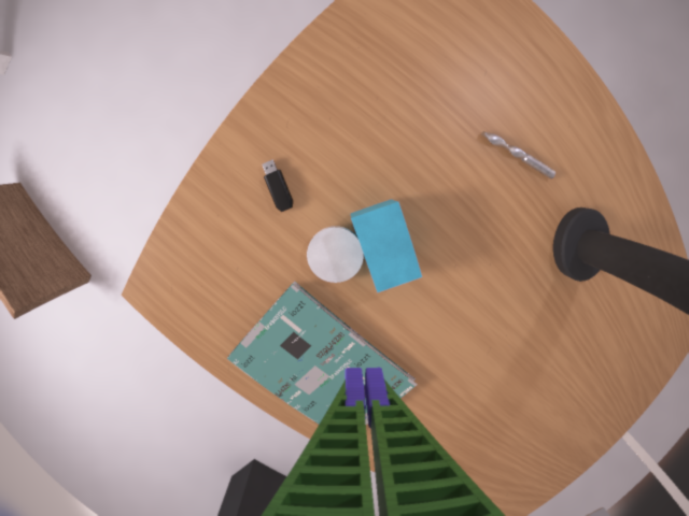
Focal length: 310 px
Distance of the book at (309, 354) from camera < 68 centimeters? Yes
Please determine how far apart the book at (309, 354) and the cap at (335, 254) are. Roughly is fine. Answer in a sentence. The segment joining the book at (309, 354) and the cap at (335, 254) has a length of 12 centimeters.
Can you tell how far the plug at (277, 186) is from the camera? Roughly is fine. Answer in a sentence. The plug at (277, 186) appears at a camera distance of 29 centimeters.
